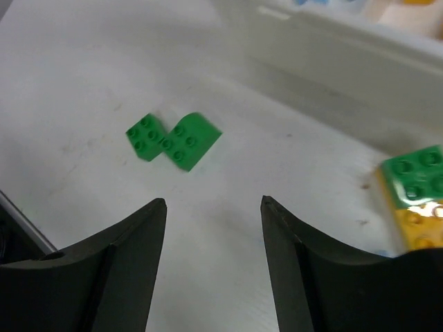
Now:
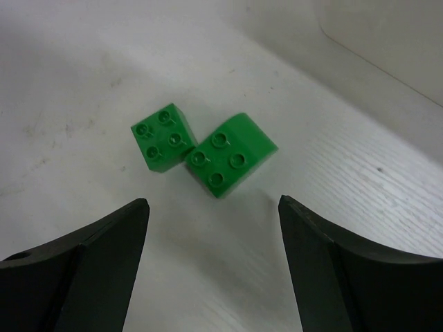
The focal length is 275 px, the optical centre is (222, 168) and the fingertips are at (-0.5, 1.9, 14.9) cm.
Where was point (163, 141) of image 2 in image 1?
[144, 137]
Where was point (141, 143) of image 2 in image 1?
[131, 141]
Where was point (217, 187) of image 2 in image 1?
[181, 160]
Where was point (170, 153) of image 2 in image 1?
[149, 143]
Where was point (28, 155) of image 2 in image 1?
[65, 164]
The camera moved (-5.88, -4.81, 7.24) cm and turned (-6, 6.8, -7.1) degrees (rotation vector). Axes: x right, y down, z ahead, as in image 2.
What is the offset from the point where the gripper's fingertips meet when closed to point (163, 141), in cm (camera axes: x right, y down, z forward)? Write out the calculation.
Match in image 1: (144, 137)
Lens distortion: small
Corrected for the turn = (144, 137) rotated by (6, -6.8, 7.1) degrees = (112, 93)
Disparity in x = 112 - 163 = -51 px
Pixels from centre = 112 - 222 = -110 px
Depth = (focal length * move right - pixels from centre * move ahead) / disparity = (275 * (-5.88) - (-110) * 7.24) / (-51) = (-1617 - (-796.4)) / (-51) = -820.6 / (-51) = 16.1 cm
Right of the camera = (x - centre x) * depth / focal length = (163 - 222) * 16.1 / 275 = -3.5 cm
Down from the camera = (y - centre y) * depth / focal length = (141 - 168) * 16.1 / 275 = -1.6 cm
From the fingertips = (right, down, depth) - fingertips = (-3.5, -1.6, 16.1) - (-0.5, 1.9, 14.9) = (-3.0, -3.5, 1.2) cm
Is that point where the fingertips would close? no
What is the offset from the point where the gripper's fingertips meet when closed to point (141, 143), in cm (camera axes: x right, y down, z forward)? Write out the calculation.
Match in image 1: (131, 141)
Lens distortion: small
Corrected for the turn = (131, 141) rotated by (6, -6.8, 7.1) degrees = (97, 96)
Disparity in y = 96 - 143 = -47 px
Pixels from centre = 96 - 168 = -72 px
Depth = (focal length * move down - pixels from centre * move ahead) / disparity = (275 * (-4.81) - (-72) * 7.24) / (-47) = (-1322.75 - (-521.28)) / (-47) = -801.47 / (-47) = 17.1 cm
Right of the camera = (x - centre x) * depth / focal length = (141 - 222) * 17.1 / 275 = -5.0 cm
Down from the camera = (y - centre y) * depth / focal length = (143 - 168) * 17.1 / 275 = -1.6 cm
From the fingertips = (right, down, depth) - fingertips = (-5.0, -1.6, 17.1) - (-0.5, 1.9, 14.9) = (-4.5, -3.5, 2.2) cm
Is that point where the fingertips would close? no
